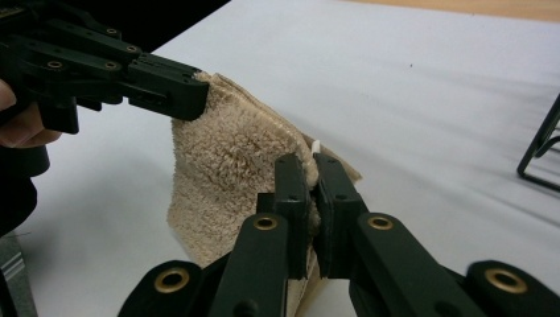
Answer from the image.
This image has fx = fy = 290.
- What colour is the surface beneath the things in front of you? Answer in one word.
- White
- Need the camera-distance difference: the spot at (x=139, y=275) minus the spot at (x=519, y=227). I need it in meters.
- roughly 0.042 metres
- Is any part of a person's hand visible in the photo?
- Yes, some fingers can be seen at the left edge.
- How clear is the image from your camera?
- Slightly soft and grainy, but mostly clear
